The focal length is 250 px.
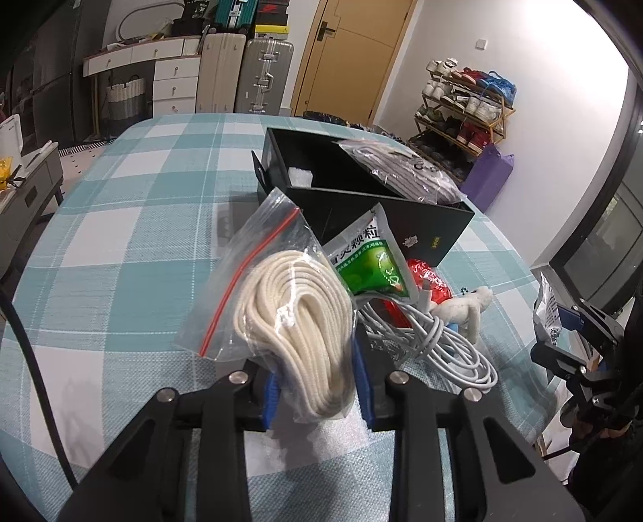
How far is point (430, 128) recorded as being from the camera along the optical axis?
1403 mm

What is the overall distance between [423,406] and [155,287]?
0.17 meters

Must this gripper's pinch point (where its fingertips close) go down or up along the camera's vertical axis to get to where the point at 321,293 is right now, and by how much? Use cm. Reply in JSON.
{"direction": "up", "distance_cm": 2.4}

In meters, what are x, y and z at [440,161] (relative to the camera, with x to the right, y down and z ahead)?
(0.795, -0.700, 1.392)

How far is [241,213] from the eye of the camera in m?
0.22

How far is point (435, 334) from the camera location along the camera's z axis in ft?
0.41

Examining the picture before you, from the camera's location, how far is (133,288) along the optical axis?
0.14 metres

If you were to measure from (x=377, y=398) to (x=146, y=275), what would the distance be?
0.16 m

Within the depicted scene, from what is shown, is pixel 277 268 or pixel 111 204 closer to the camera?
pixel 277 268

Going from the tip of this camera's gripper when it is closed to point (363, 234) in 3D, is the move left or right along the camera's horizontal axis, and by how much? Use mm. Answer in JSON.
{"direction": "right", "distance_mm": 26}

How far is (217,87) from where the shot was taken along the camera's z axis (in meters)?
1.27

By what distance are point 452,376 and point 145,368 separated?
0.17m

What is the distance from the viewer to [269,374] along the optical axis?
0.265 ft

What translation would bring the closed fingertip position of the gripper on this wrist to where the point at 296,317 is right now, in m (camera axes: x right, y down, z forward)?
(-0.009, -0.016, -0.038)

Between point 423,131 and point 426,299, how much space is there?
6.574 feet

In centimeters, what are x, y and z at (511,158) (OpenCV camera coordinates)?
(117.1, -66.4, 106.5)

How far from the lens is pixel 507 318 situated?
21.5cm

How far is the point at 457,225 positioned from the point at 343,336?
0.16 m

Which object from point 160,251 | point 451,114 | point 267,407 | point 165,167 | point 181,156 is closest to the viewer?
point 267,407

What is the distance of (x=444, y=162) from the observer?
1.37 metres

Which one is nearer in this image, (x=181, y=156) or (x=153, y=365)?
(x=153, y=365)

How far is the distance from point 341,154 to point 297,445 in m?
0.25

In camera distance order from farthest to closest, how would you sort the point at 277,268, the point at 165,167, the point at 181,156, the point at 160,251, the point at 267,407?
the point at 181,156
the point at 165,167
the point at 160,251
the point at 277,268
the point at 267,407

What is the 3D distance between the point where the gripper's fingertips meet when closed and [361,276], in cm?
3.7

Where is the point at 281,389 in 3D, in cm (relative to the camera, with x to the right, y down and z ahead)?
(-1.5, 4.8, 8.8)

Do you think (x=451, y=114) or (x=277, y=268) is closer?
(x=277, y=268)

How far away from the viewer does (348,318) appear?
10.9 cm
